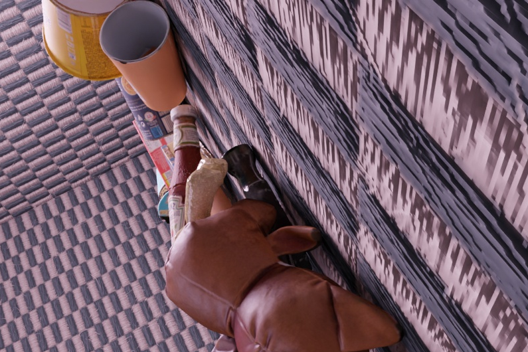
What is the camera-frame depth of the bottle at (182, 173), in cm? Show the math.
Opposite edges: (179, 105), (174, 238)
Real span across the line of sight ≈ 17.0 cm
Span in the image = √((179 − 174)² + (238 − 105)²) = 133 px
Focal length ≈ 610 px
Depth = focal length × real span ÷ span in the image = 610 × 17.0 ÷ 133 = 78.0 cm
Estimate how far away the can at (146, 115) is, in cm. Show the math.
Opposite edges: (122, 78), (151, 140)
Real span across the line of sight ≈ 9.8 cm
Span in the image = √((151 − 122)² + (140 − 78)²) = 68 px
Depth = focal length × real span ÷ span in the image = 610 × 9.8 ÷ 68 = 87.9 cm
